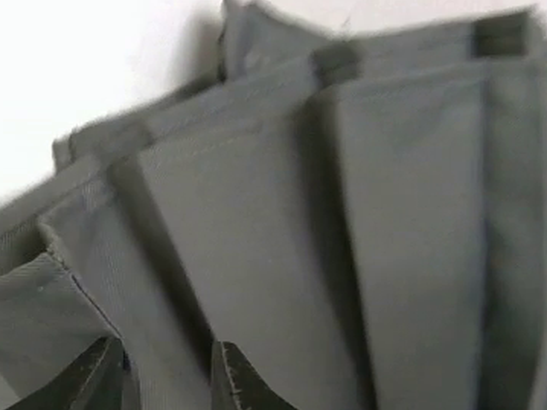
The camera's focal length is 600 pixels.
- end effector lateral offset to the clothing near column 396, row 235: 85 millimeters to the right
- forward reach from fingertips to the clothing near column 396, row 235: 77 millimeters
